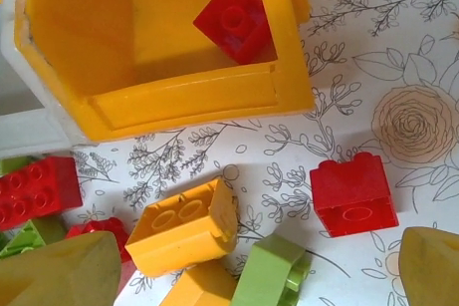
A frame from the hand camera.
Q: What does the red square plastic brick near (349,191) measure across? Answer in centimeters. Answer in JSON.
A: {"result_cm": 3.1}
Q: What depth would a depth sensor at the camera report for the red square plastic brick near (349,191)? Answer in centimeters. Answer in JSON.
A: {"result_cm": 16.0}
Q: what depth is the lime green lego near (277,266) at
Answer in centimeters. Answer in JSON.
A: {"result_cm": 16.5}
